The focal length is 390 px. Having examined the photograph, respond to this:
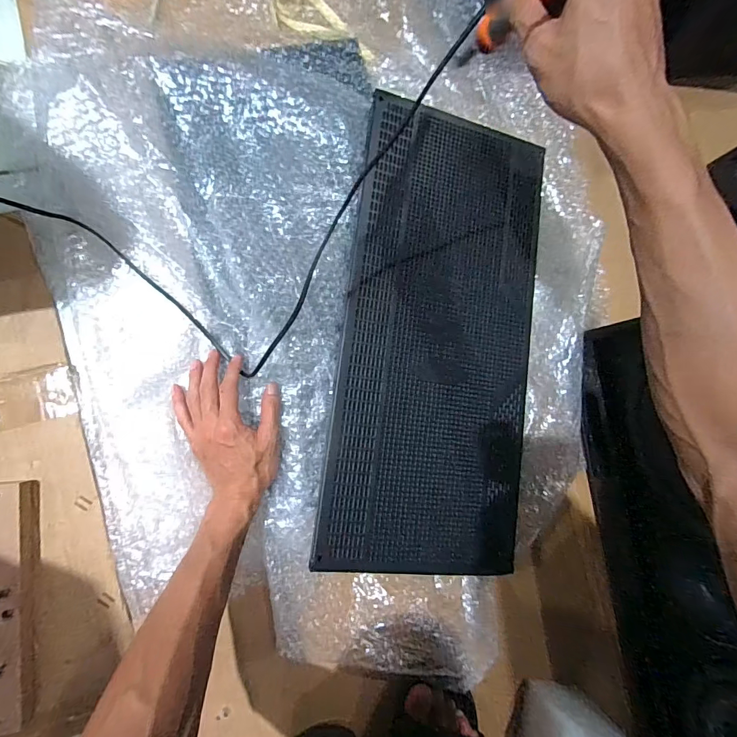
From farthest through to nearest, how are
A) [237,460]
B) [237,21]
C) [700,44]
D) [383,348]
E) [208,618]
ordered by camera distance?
1. [700,44]
2. [237,21]
3. [383,348]
4. [237,460]
5. [208,618]

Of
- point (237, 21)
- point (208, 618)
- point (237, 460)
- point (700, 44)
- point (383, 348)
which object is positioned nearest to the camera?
point (208, 618)

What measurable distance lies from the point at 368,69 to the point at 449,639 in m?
0.68

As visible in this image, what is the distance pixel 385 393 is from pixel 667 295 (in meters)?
0.26

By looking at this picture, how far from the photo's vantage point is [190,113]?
425 millimetres

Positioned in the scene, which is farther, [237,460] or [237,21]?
[237,21]

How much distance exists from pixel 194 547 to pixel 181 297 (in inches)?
10.14

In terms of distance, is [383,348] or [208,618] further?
[383,348]

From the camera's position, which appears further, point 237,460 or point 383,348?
point 383,348

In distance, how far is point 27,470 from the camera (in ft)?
1.35

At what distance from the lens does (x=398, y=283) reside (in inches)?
17.38

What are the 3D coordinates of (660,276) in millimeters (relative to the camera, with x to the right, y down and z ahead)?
(181, -57, 241)

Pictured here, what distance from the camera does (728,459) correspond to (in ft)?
0.75

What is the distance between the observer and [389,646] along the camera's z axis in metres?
0.42

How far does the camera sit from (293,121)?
445mm

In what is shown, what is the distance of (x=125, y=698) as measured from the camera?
0.26 meters

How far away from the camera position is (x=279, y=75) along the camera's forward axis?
44.5cm

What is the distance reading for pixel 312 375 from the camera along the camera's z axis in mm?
439

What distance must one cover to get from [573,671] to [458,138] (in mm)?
677

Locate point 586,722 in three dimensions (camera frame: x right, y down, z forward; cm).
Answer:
(23.9, 38.9, 42.6)

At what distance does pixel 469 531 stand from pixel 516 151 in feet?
1.55

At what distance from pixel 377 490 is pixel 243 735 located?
0.998 ft

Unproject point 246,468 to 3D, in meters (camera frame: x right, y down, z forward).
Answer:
(-0.124, 0.102, 0.393)
